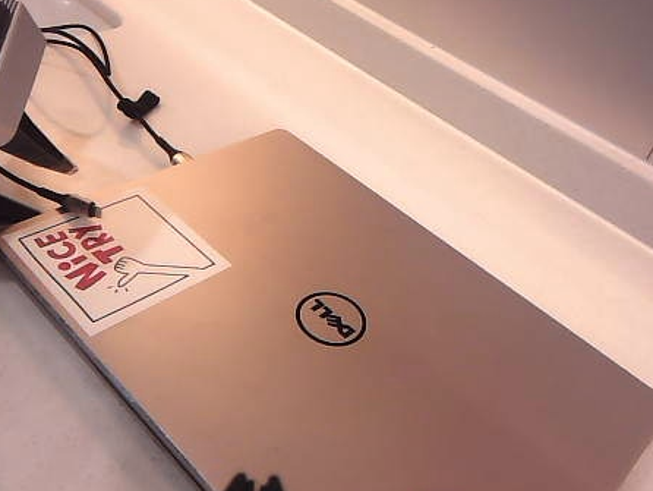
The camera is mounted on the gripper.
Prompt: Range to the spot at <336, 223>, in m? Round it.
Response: approx. 0.44 meters

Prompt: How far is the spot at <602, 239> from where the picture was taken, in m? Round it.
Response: approx. 0.52 meters

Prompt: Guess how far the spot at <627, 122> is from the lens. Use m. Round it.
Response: approx. 0.52 meters

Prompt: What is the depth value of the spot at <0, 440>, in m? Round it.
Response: approx. 0.31 meters

